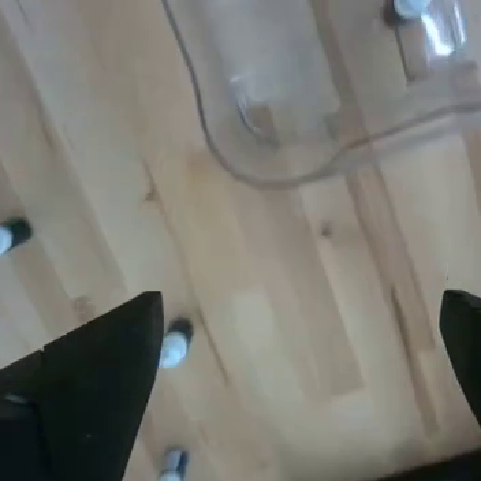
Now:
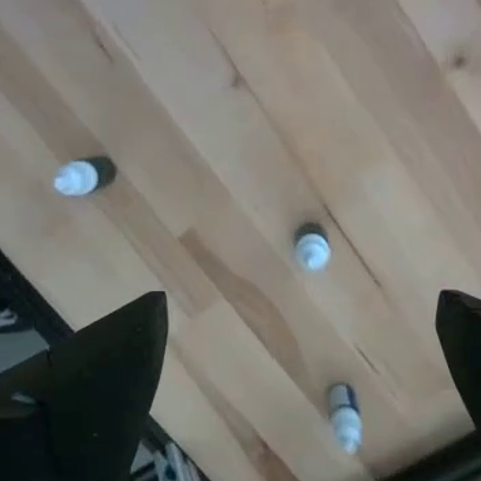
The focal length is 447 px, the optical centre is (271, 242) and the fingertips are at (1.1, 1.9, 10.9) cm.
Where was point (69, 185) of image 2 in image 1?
out of view
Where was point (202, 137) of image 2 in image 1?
[113, 230]
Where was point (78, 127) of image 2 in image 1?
[10, 195]
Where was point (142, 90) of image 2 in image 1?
[72, 180]
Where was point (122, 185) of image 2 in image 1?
[34, 246]
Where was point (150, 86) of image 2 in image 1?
[80, 179]
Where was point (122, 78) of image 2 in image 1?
[57, 166]
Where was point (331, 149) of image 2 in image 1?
[214, 269]
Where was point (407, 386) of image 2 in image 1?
[233, 460]
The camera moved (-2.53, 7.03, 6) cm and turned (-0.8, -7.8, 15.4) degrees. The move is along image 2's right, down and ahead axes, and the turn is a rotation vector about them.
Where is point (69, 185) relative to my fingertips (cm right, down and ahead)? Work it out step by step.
Same point in image 1: out of view, so can't triangulate
Estimated depth ≈ 22.3 cm
Right of the camera = (x − centre x) × depth / focal length = (69 − 271) × 22.3 / 447 = -10.1 cm
Down from the camera = (y − centre y) × depth / focal length = (185 − 242) × 22.3 / 447 = -2.8 cm
From the fingertips = (right, down, depth) − fingertips = (-10.1, -2.8, 22.3) − (1.1, 1.9, 10.9) = (-11.2, -4.7, 11.4) cm
Is that point where the fingertips would close? no
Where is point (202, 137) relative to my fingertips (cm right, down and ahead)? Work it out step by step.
Same point in image 1: (113, 230)
Lens distortion: small
Corrected for the turn = (113, 230) rotated by (0.8, 7.8, -15.4) degrees = (180, 257)
Shift in y = 257 − 137 = 120 px
Pixels from centre = 257 − 242 = 15 px
Depth = (focal length × move down − pixels from centre × move ahead) / shift = (447 × 7.03 − 15 × 6) / 120 = (3142.41 − 90) / 120 = 3052.41 / 120 = 25.4 cm
Right of the camera = (x − centre x) × depth / focal length = (202 − 271) × 25.4 / 447 = -3.9 cm
Down from the camera = (y − centre y) × depth / focal length = (137 − 242) × 25.4 / 447 = -6.0 cm
From the fingertips = (right, down, depth) − fingertips = (-3.9, -6.0, 25.4) − (1.1, 1.9, 10.9) = (-5.0, -7.9, 14.5) cm
Is that point where the fingertips would close? no
